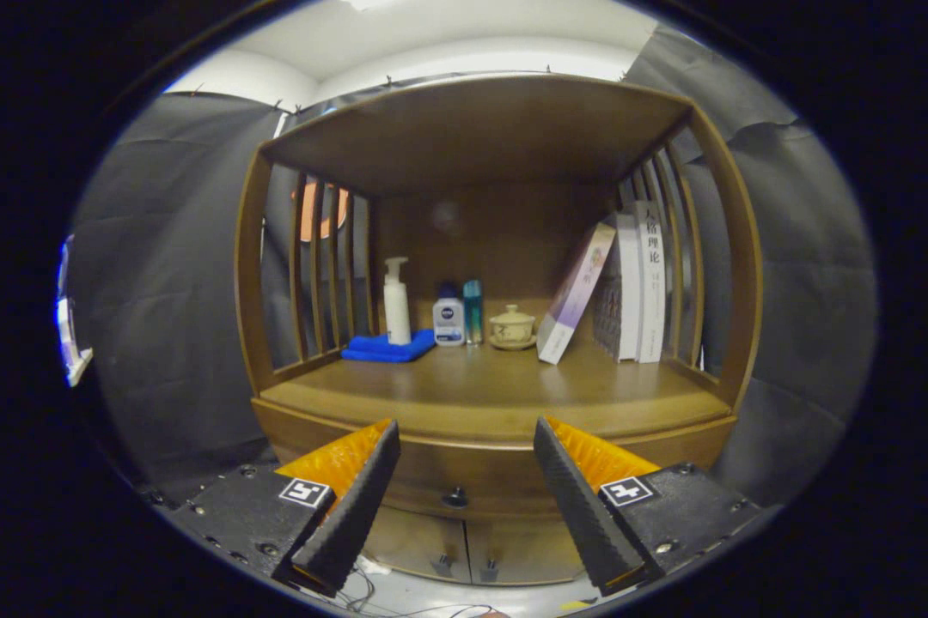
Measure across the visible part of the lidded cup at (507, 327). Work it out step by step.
Real span ≈ 7.7 cm
Endpoints: (490, 327), (534, 327)
Apparent span = 534 - 490 = 44 px
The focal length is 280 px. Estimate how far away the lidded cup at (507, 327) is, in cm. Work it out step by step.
Depth = focal length * real span / apparent span = 280 * 7.7 / 44 = 49.0 cm
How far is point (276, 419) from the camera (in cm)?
25.5
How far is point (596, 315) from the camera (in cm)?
47.6
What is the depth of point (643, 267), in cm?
33.3
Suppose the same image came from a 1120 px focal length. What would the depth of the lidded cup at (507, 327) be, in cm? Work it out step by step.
Depth = focal length * real span / apparent span = 1120 * 7.7 / 44 = 196.0 cm
